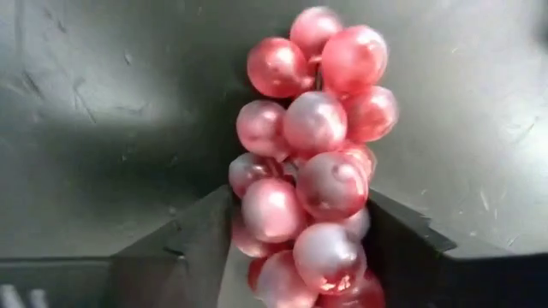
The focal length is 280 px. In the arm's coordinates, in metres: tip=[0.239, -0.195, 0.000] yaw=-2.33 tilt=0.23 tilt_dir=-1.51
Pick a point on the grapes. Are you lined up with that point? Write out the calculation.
Grapes: pixel (312, 151)
Going straight down, the gripper lands at: (298, 198)
Error right in the picture ≈ -0.002 m
Error up in the picture ≈ 0.024 m
Picture right, in the arm's axes = (cos(yaw), sin(yaw)) = (cos(-2.33), sin(-2.33)) = (-0.688, -0.725)
Picture up, in the arm's axes = (-sin(yaw), cos(yaw)) = (0.725, -0.688)
Move = error right × picture right + error up × picture up = -0.002 × (-0.688, -0.725) + 0.024 × (0.725, -0.688) = (0.019, -0.015) m
Target = tip + move = (0.239, -0.195) + (0.019, -0.015) = (0.258, -0.210) m
Distance to move = √(0.019² + (-0.015)²) = 0.024 m
Lined up (within 0.02 m)? 0.024 ≥ 0.02, so no
